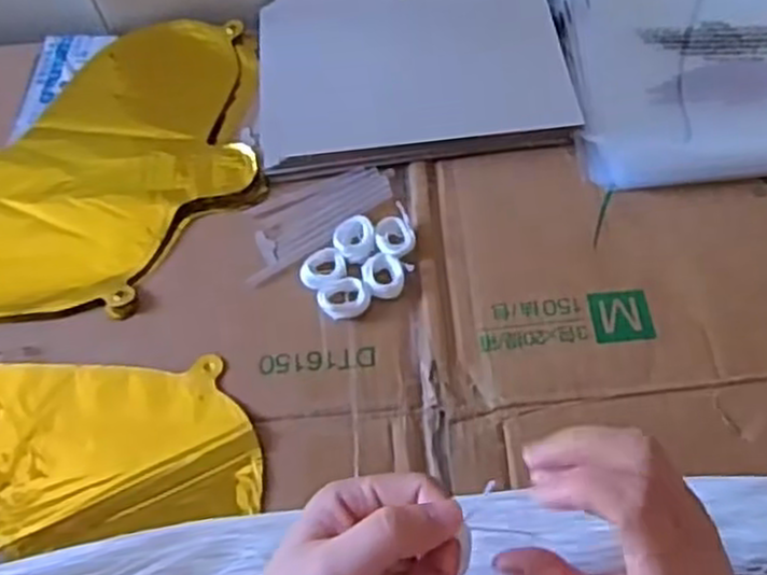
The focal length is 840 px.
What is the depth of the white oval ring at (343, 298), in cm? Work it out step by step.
Edges: (315, 298), (371, 298)
Real size ~ 3.2 cm
Size in pixels = 371 - 315 = 56 px
Distance = focal length * real size / size in pixels = 840 * 3.2 / 56 = 48.0 cm
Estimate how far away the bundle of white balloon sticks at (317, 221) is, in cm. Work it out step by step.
Edges: (256, 247), (388, 176)
Real size ~ 9.2 cm
Size in pixels = sqrt((388 - 256)**2 + (247 - 176)**2) = 150 px
Distance = focal length * real size / size in pixels = 840 * 9.2 / 150 = 51.5 cm
